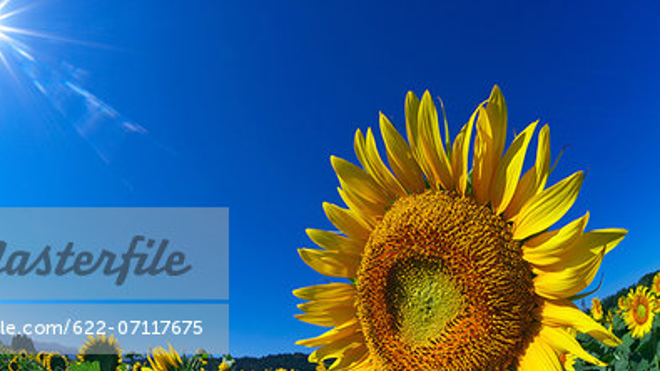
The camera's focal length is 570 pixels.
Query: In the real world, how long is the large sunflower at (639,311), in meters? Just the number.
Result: 0.25
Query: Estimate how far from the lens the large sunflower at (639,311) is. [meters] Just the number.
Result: 2.81
